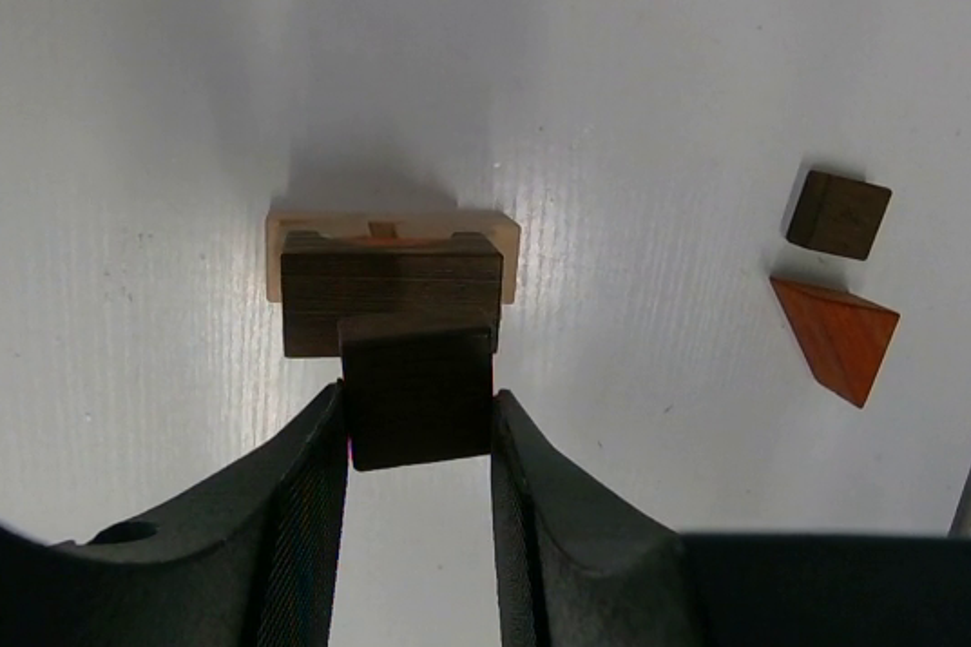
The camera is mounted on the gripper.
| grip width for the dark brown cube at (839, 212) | 1.3 inches |
